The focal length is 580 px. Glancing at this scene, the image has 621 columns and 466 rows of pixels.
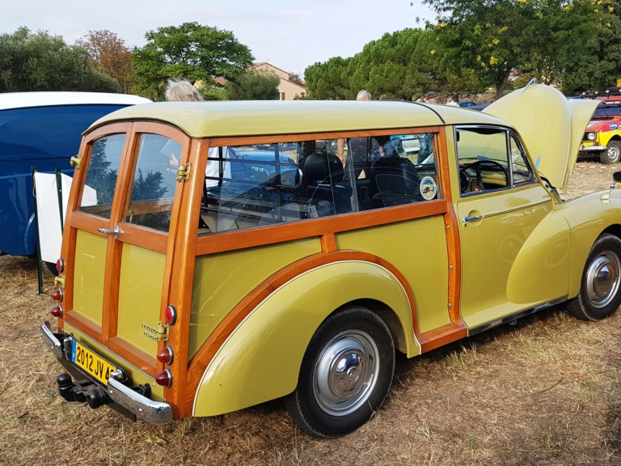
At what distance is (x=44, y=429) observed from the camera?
142 inches

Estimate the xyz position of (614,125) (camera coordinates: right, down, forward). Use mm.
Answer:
(8283, -2918, 15189)

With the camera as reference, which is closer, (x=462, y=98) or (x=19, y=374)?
(x=19, y=374)

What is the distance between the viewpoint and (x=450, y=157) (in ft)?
12.6

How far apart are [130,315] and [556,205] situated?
3379 millimetres

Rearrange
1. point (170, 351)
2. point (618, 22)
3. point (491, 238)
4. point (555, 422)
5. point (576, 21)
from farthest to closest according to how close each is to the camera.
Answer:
point (618, 22)
point (576, 21)
point (491, 238)
point (555, 422)
point (170, 351)

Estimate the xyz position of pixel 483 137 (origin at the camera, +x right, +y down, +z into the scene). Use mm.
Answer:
(1301, -722, 4268)

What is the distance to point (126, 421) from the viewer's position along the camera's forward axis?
144 inches

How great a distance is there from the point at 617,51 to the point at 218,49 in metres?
31.9

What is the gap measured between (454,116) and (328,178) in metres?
1.20

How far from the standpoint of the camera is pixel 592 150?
50.6ft

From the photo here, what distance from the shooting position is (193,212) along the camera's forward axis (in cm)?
277

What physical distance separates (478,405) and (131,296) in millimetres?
2218

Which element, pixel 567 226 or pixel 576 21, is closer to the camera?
pixel 567 226

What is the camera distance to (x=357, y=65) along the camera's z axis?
59.2m

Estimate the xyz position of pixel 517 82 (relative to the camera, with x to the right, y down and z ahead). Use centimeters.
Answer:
(958, -697, 2607)

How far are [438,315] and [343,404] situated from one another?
0.90 m

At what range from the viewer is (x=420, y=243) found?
11.9 feet

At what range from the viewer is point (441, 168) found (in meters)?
3.80

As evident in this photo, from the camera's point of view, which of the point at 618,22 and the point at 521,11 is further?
the point at 618,22

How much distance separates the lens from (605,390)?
12.2ft

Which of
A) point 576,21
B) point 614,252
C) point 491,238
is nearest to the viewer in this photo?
point 491,238

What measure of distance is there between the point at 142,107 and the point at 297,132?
3.00 ft
